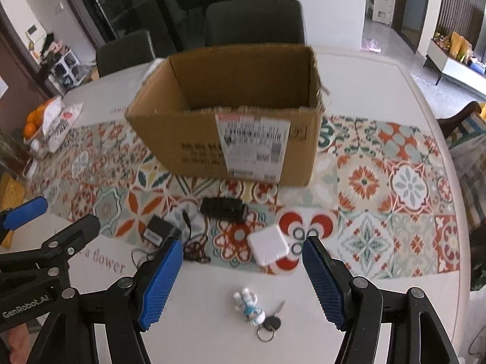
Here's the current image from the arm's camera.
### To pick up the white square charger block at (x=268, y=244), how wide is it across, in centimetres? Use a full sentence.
The breadth of the white square charger block at (x=268, y=244) is about 4.3 cm.

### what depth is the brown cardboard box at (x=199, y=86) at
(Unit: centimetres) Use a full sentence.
The distance from the camera to the brown cardboard box at (x=199, y=86) is 34.3 cm.

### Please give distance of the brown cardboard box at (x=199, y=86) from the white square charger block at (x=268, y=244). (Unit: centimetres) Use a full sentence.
The distance separating the brown cardboard box at (x=199, y=86) and the white square charger block at (x=268, y=244) is roughly 28.3 cm.

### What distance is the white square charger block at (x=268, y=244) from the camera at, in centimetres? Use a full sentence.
The depth of the white square charger block at (x=268, y=244) is 25.5 cm.

